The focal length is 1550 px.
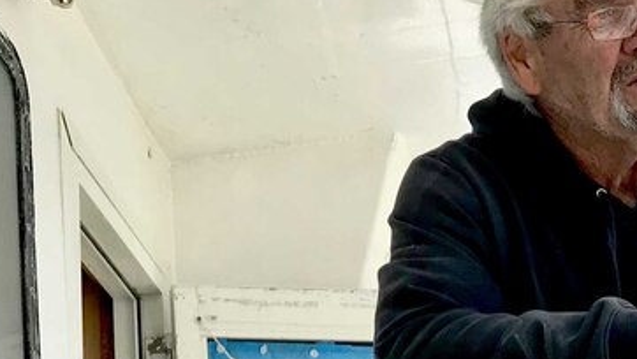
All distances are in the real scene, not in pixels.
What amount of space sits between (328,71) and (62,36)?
720mm

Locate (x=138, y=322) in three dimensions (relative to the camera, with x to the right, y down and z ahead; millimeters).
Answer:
(-423, 336, 3673)

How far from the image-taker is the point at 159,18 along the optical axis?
337 cm

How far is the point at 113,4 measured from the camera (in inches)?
130

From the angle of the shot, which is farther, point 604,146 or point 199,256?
point 199,256

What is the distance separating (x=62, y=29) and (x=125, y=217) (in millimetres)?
489

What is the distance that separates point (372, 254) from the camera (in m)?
3.86

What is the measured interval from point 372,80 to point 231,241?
0.56 metres

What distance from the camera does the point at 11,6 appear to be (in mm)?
2796

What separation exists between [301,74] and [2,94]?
1.06 metres

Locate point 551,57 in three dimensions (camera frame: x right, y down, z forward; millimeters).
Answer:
(251, -132, 1668)

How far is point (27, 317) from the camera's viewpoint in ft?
8.64

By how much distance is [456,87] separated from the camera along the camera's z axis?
3.74m

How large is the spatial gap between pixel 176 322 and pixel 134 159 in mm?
393

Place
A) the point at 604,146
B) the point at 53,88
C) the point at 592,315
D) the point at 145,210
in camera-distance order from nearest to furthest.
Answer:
the point at 592,315
the point at 604,146
the point at 53,88
the point at 145,210

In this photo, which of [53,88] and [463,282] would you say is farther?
[53,88]

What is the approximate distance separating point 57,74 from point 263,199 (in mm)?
957

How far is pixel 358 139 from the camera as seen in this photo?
3.91 metres

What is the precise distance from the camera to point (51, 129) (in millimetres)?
2951

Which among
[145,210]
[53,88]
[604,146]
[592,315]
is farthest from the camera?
[145,210]

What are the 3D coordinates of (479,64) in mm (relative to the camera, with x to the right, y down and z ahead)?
(382, -273, 3669)

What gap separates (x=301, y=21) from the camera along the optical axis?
11.2 ft

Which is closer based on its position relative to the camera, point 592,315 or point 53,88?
point 592,315
